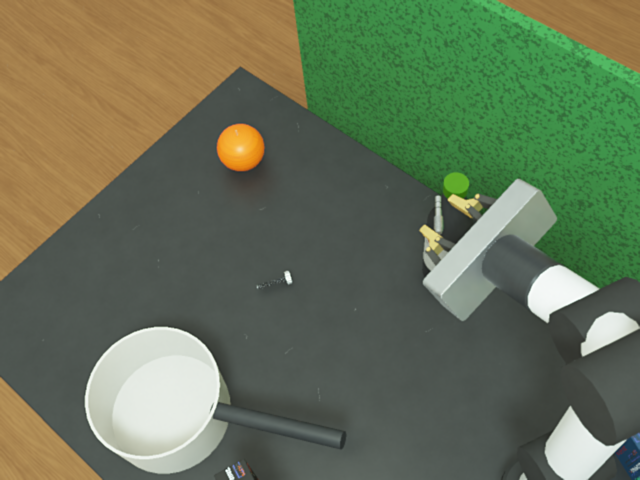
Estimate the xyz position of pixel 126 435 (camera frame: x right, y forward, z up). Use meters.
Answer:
(-0.260, 1.021, -0.263)

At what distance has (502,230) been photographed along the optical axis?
75.4cm

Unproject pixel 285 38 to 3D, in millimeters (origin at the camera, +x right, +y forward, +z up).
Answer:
(-112, 2460, 652)

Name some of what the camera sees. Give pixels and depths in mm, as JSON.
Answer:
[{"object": "pot", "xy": [173, 403], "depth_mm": 1038}]

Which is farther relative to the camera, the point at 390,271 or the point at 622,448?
the point at 390,271

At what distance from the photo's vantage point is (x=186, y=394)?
1.04 m

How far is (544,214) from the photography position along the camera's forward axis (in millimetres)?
777

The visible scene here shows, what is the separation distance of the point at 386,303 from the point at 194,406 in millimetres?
304

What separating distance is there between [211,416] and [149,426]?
0.453 feet

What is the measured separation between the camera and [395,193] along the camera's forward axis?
1.18 m

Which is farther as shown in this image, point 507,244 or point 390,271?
point 390,271

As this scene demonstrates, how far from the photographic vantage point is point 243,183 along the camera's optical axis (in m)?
1.21

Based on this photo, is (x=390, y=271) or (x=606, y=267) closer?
(x=390, y=271)

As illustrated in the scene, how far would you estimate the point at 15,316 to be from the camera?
1.12 m

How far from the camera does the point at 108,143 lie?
2.31 metres

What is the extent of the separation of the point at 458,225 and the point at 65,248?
608 millimetres

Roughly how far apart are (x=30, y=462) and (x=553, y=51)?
1538mm

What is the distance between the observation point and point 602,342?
1.981 feet
